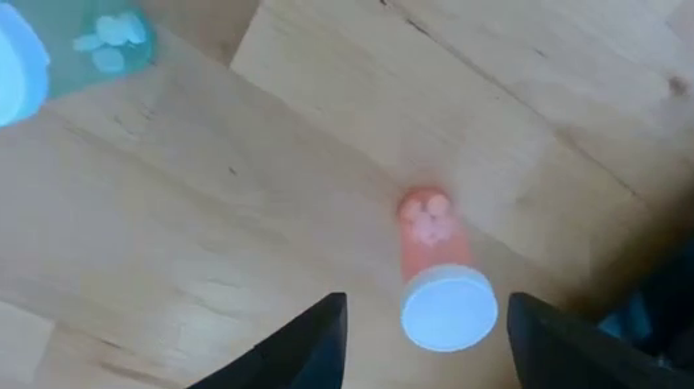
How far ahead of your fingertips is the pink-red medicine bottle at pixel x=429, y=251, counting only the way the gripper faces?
Still 2.5 cm.
